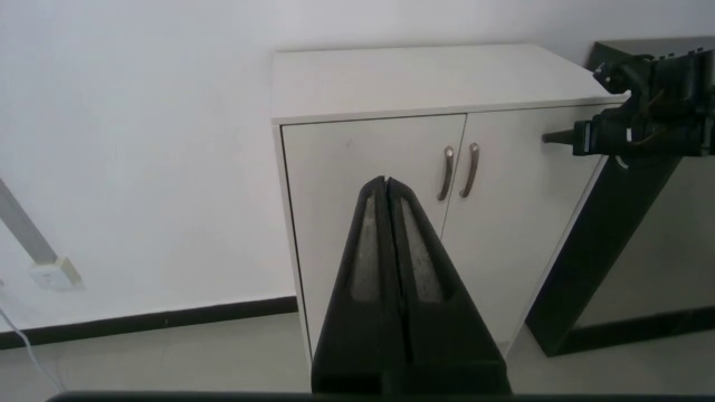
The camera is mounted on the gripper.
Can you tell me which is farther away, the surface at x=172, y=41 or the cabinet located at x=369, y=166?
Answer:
surface at x=172, y=41
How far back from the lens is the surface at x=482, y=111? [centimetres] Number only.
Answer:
50.1
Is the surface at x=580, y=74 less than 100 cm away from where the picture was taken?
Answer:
Yep
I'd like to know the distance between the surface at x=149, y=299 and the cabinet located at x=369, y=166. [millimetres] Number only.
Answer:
854
